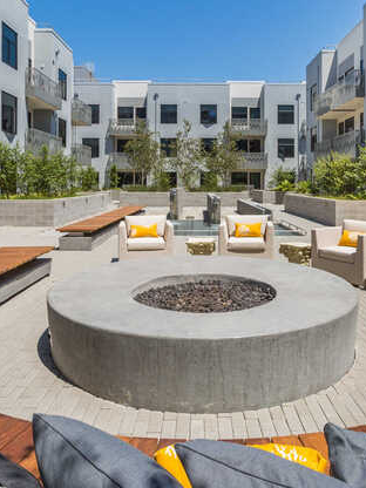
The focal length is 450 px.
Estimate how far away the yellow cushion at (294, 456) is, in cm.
174.9
